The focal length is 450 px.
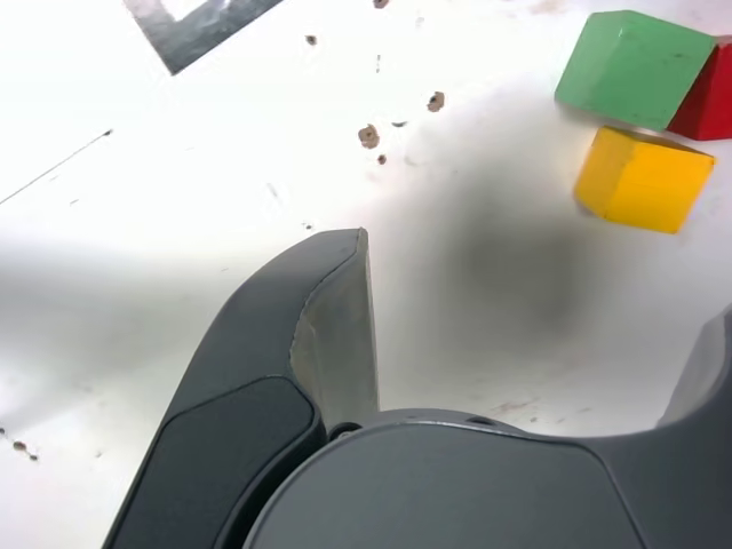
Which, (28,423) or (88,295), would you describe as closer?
(88,295)

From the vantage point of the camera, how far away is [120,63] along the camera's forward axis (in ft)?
0.757

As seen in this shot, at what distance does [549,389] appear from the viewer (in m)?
0.328

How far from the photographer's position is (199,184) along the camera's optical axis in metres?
0.261

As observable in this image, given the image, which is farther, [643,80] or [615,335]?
[615,335]

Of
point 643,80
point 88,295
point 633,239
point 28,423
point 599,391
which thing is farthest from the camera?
point 28,423

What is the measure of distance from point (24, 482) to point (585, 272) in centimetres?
50.2

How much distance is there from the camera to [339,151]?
0.818ft

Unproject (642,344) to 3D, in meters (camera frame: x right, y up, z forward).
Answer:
(0.193, -0.048, 0.306)

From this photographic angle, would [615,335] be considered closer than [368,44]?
No

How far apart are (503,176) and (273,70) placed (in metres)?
0.138

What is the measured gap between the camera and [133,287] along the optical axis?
29.7cm

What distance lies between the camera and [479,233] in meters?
0.270

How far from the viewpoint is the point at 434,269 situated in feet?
0.928

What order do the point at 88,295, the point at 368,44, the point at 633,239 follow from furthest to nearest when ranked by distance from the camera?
1. the point at 88,295
2. the point at 633,239
3. the point at 368,44

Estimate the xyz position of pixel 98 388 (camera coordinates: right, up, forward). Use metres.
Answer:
(-0.204, -0.088, 0.343)

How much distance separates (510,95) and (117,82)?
8.20 inches

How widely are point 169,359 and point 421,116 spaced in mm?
243

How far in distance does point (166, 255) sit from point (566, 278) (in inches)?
10.07

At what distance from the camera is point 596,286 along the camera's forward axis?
0.285 m

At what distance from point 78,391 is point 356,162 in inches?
11.16

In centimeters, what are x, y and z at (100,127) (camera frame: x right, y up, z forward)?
(-14.7, 8.2, 24.7)

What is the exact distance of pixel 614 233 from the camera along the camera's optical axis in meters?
0.267
